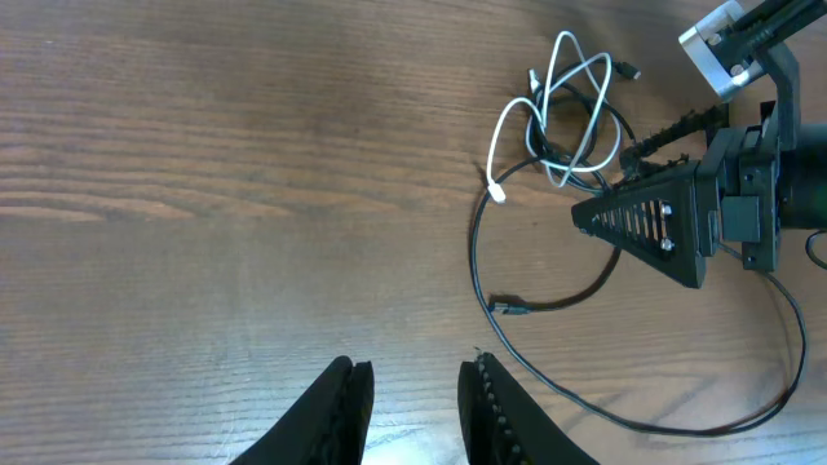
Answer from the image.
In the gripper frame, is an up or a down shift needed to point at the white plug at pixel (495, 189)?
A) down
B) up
A) down
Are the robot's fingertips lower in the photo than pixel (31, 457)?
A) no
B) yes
A) no
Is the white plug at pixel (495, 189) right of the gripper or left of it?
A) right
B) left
A) right
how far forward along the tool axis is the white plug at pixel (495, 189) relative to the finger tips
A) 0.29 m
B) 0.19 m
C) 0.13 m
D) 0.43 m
A) 0.29 m
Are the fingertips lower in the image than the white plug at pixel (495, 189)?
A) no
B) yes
B) yes
